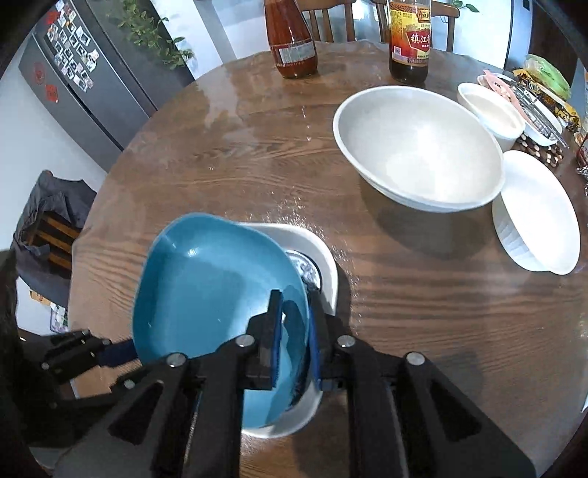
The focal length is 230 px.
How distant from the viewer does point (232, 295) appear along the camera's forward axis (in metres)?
0.15

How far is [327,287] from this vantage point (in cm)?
13.7

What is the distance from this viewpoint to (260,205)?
0.673 feet

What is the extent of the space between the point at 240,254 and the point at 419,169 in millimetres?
172

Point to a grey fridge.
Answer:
[81,74]

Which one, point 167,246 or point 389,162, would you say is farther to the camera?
point 389,162

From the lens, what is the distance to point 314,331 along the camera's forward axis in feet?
0.28

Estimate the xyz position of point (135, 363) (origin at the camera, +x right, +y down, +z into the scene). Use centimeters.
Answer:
(-16.4, 12.6, 16.2)

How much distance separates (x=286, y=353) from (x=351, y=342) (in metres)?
0.06

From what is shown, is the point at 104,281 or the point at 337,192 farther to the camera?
the point at 104,281

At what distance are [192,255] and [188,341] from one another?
6.5 cm

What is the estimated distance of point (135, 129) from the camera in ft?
3.00

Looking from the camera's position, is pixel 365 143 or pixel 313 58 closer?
pixel 365 143

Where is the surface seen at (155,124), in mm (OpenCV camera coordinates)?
(-306, -254, 376)

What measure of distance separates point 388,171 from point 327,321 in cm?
15.1

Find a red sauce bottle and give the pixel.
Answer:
(294, 40)

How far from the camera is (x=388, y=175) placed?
0.602ft

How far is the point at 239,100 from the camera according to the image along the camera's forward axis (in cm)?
31.3

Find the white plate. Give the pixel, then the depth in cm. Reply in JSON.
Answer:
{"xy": [316, 250], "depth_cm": 14.7}

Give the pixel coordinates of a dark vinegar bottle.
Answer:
(410, 40)

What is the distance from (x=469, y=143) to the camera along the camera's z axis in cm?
13.9
